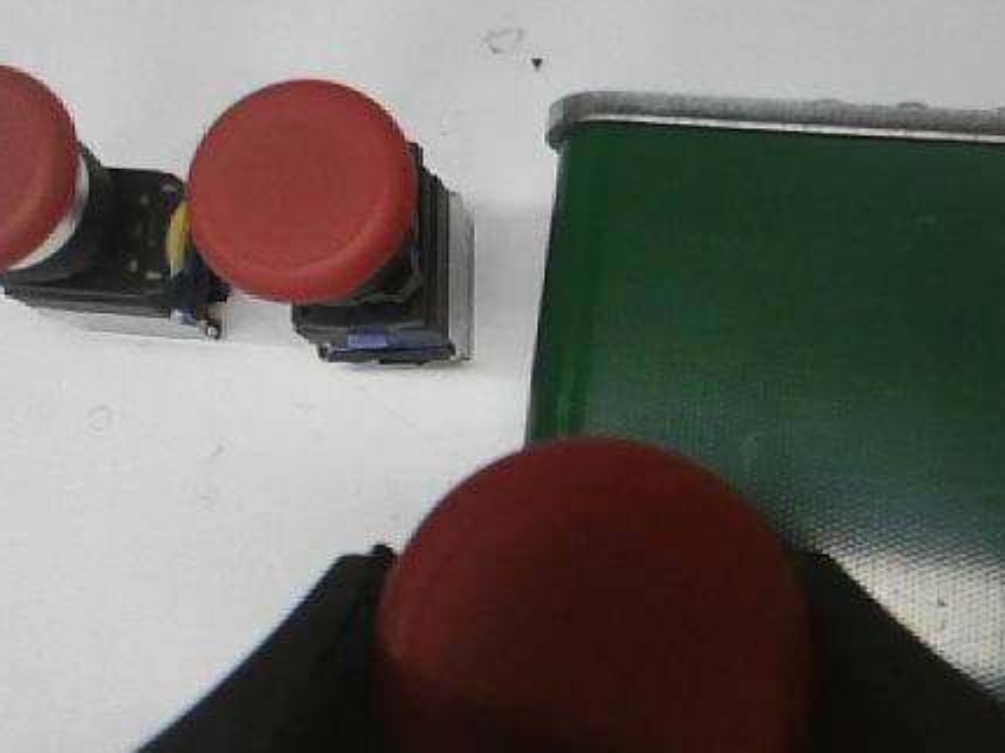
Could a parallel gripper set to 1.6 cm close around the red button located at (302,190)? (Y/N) N.
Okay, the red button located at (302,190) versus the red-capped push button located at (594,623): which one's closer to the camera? The red-capped push button.
